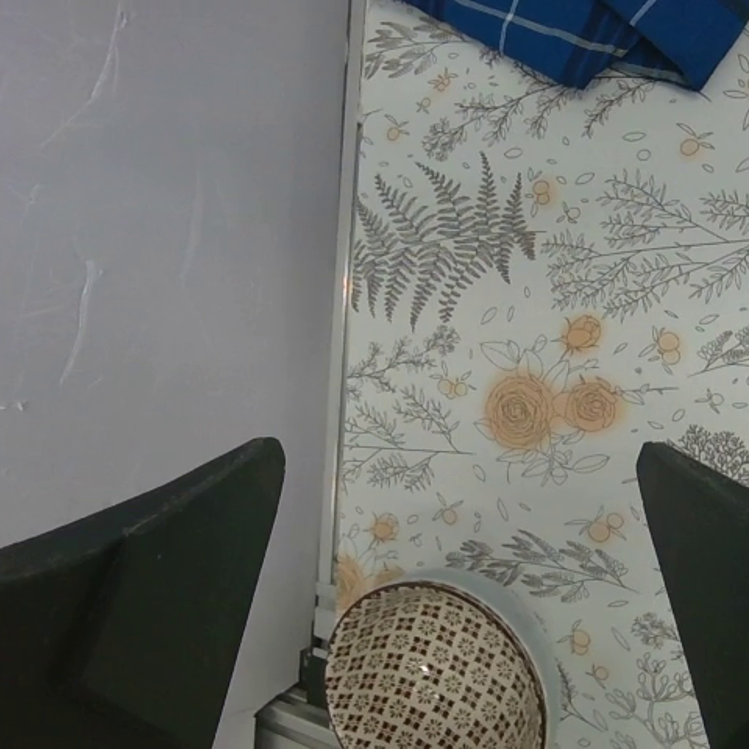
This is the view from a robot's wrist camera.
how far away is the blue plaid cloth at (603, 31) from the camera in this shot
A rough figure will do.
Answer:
0.31 m.
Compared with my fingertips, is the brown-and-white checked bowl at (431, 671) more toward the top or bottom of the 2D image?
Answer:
Bottom.
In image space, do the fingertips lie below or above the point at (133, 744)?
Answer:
Above.
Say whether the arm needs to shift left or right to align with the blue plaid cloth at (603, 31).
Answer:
Right.
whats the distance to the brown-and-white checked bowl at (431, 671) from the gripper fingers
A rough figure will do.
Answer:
0.19 m.
